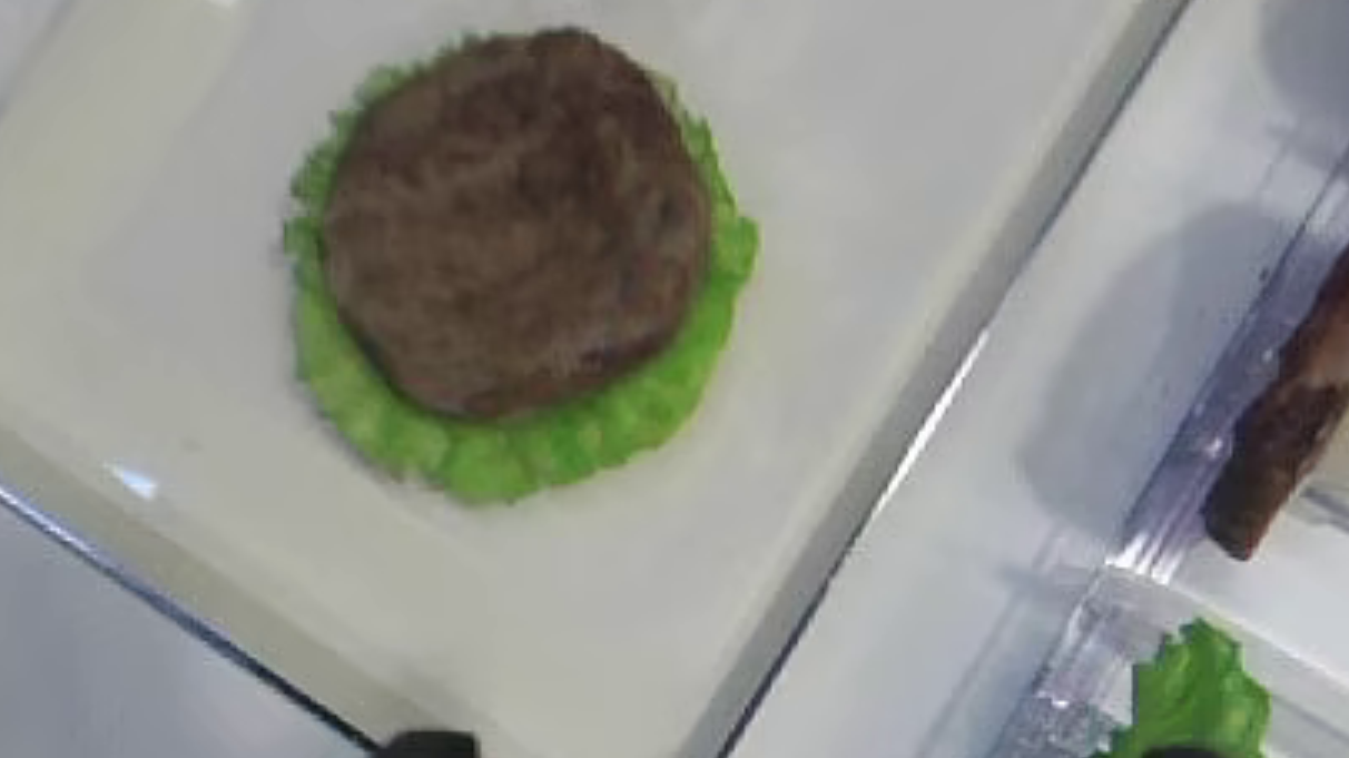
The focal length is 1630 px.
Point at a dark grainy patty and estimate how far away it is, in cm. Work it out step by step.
Position in the image: (519, 228)
Endpoints: (340, 312), (678, 144)
Span in pixels = √((678 - 340)² + (312 - 144)²) = 377 px
Real span ≈ 8.7 cm
Distance from the camera = focal length × real span / span in pixels = 1630 × 8.7 / 377 = 37.6 cm
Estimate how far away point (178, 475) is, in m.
0.42
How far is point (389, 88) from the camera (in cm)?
38.8
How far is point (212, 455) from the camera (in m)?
0.42
